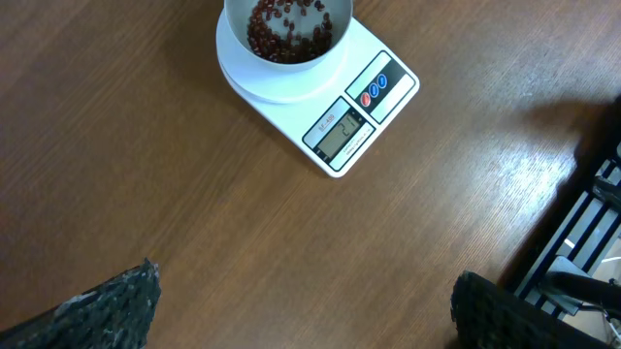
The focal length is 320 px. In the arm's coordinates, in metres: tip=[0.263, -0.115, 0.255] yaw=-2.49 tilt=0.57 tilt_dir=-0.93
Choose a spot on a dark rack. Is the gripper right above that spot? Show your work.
Dark rack: pixel (592, 223)
Where the gripper would land: (308, 230)
Error right in the picture ≈ 0.323 m
Error up in the picture ≈ 0.010 m
Picture right, in the arm's axes = (cos(yaw), sin(yaw)) = (cos(-2.49), sin(-2.49)) = (-0.795, -0.606)
Picture up, in the arm's axes = (-sin(yaw), cos(yaw)) = (0.606, -0.795)
Move = error right * picture right + error up * picture up = 0.323 * (-0.795, -0.606) + 0.010 * (0.606, -0.795) = (-0.251, -0.204) m
New position = tip + move = (0.263, -0.115) + (-0.251, -0.204) = (0.012, -0.319) m
Distance to move = sqrt((-0.251)^2 + (-0.204)^2) = 0.323 m
Lined up (within 0.02 m)? 0.323 >= 0.02, so no
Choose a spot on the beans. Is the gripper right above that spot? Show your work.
Beans: pixel (289, 25)
Where the gripper would land: (308, 230)
Error right in the picture ≈ -0.022 m
Error up in the picture ≈ 0.217 m
Picture right, in the arm's axes = (cos(yaw), sin(yaw)) = (cos(-2.49), sin(-2.49)) = (-0.795, -0.606)
Picture up, in the arm's axes = (-sin(yaw), cos(yaw)) = (0.606, -0.795)
Move = error right * picture right + error up * picture up = -0.022 * (-0.795, -0.606) + 0.217 * (0.606, -0.795) = (0.149, -0.159) m
New position = tip + move = (0.263, -0.115) + (0.149, -0.159) = (0.412, -0.274) m
Distance to move = sqrt(0.149^2 + (-0.159)^2) = 0.218 m
Lined up (within 0.02 m)? 0.218 >= 0.02, so no
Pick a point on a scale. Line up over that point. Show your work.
Scale: pixel (361, 115)
Where the gripper would land: (308, 230)
Error right in the picture ≈ 0.058 m
Error up in the picture ≈ 0.129 m
Picture right, in the arm's axes = (cos(yaw), sin(yaw)) = (cos(-2.49), sin(-2.49)) = (-0.795, -0.606)
Picture up, in the arm's axes = (-sin(yaw), cos(yaw)) = (0.606, -0.795)
Move = error right * picture right + error up * picture up = 0.058 * (-0.795, -0.606) + 0.129 * (0.606, -0.795) = (0.032, -0.138) m
New position = tip + move = (0.263, -0.115) + (0.032, -0.138) = (0.295, -0.253) m
Distance to move = sqrt(0.032^2 + (-0.138)^2) = 0.142 m
Already lined up (within 0.02 m)? 0.142 >= 0.02, so no
